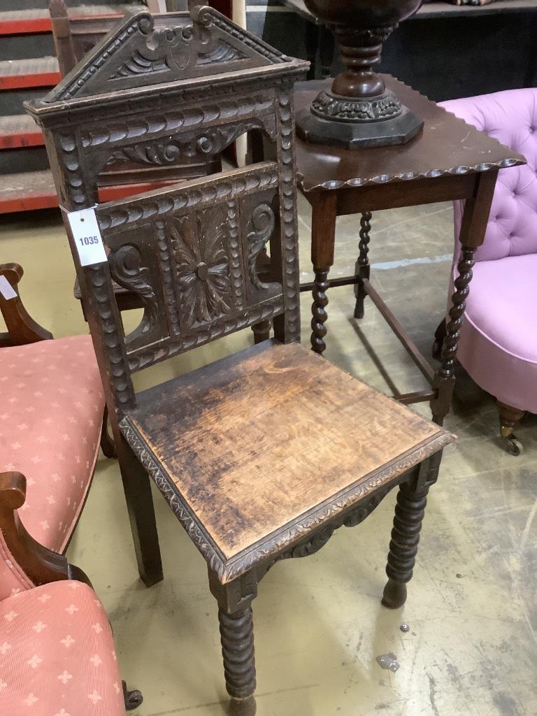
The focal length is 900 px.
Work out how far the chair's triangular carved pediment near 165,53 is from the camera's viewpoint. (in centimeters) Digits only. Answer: 132
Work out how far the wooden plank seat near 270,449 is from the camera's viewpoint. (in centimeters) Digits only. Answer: 143
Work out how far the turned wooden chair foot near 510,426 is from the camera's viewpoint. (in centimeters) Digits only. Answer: 208
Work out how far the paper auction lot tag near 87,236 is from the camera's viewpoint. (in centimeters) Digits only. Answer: 133
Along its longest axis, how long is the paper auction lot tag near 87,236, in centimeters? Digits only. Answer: 8
